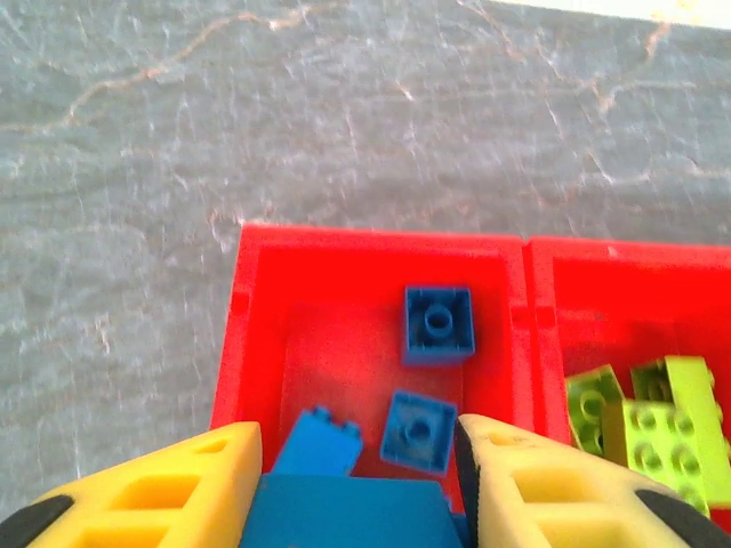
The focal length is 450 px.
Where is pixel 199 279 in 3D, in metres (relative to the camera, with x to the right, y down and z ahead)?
(-0.095, 0.002, 0.266)

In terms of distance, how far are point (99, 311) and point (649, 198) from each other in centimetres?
34.4

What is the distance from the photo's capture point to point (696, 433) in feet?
0.668

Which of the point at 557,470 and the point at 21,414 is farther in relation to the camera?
the point at 21,414

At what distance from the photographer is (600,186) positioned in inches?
11.29

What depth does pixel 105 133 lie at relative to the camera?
11.85 inches

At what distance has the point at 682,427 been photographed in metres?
0.193

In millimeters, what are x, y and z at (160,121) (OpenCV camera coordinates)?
(-136, -105, 304)

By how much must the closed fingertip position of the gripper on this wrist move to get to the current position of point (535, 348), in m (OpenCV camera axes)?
(0.066, -0.006, 0.079)

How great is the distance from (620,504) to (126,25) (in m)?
0.409

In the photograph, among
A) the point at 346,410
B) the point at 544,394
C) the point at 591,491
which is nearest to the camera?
the point at 591,491

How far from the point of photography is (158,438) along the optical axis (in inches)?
9.27

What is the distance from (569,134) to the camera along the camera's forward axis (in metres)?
0.301

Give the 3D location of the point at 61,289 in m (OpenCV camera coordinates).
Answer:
(-0.177, 0.008, 0.263)

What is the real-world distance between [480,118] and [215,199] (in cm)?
18.4

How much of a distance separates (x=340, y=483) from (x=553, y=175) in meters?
0.266

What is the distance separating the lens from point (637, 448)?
191mm

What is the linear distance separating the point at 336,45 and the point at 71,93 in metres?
0.190

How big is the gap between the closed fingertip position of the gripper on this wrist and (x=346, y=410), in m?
0.149

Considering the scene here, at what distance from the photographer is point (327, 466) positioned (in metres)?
0.198

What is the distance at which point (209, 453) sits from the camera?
7.5 centimetres

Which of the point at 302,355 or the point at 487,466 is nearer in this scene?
the point at 487,466

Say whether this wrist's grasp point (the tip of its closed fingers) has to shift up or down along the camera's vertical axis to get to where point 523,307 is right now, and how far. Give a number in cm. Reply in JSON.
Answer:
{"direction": "up", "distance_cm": 2.2}

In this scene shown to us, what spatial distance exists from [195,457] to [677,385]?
0.226 metres

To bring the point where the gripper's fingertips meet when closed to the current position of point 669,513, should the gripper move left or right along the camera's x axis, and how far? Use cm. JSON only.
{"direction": "right", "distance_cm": 3.8}

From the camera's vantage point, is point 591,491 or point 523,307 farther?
point 523,307

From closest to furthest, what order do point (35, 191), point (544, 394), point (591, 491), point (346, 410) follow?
point (591, 491) → point (544, 394) → point (346, 410) → point (35, 191)
